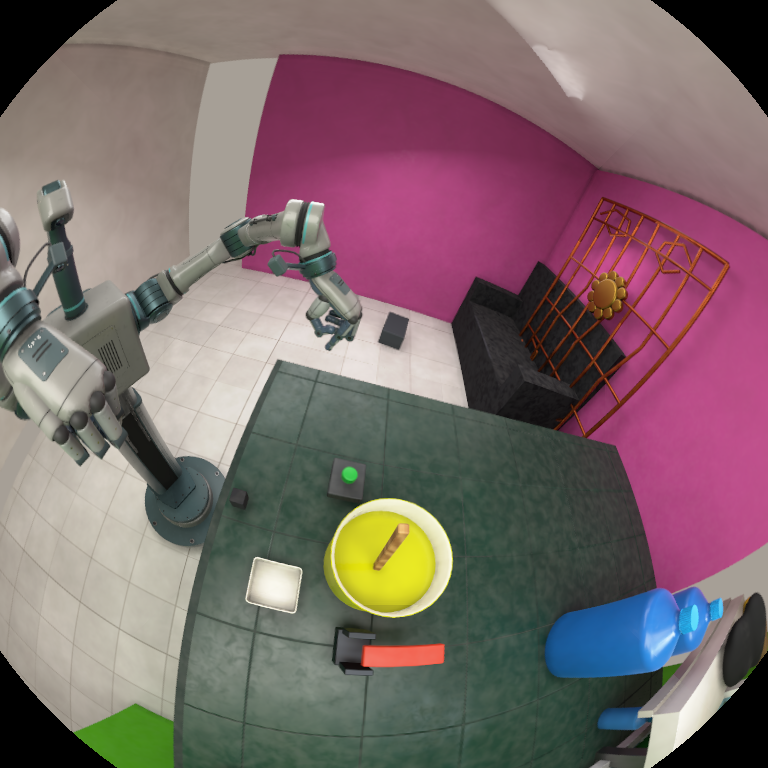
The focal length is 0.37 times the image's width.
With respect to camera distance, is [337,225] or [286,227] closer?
[286,227]

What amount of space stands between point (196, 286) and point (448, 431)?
2.978 m

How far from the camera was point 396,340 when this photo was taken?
8.548 feet

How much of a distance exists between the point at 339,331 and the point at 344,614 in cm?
66.2

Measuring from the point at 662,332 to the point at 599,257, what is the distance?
3.367 ft

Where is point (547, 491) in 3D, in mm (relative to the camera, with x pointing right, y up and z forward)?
(679, -446, 976)

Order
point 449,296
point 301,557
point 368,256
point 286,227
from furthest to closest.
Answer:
point 449,296 → point 368,256 → point 301,557 → point 286,227

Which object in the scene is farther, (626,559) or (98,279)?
(98,279)

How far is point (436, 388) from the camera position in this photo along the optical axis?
2.472 metres

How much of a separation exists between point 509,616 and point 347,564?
22.25 inches

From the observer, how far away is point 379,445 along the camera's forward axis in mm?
918

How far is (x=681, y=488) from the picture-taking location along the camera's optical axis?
852mm

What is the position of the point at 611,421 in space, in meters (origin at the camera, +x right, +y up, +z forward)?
(1.620, -0.267, 1.538)

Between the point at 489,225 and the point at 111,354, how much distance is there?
10.202 feet

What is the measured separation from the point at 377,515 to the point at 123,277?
3138 mm

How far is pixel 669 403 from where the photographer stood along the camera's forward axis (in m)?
1.081

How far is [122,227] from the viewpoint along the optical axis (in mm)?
1510

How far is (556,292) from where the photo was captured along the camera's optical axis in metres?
2.299

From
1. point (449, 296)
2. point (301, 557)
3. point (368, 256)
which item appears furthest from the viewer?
point (449, 296)

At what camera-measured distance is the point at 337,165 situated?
7.019ft

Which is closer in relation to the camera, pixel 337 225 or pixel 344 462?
pixel 344 462

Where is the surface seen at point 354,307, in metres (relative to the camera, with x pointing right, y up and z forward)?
(-0.048, 0.125, 0.449)

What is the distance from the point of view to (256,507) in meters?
0.655
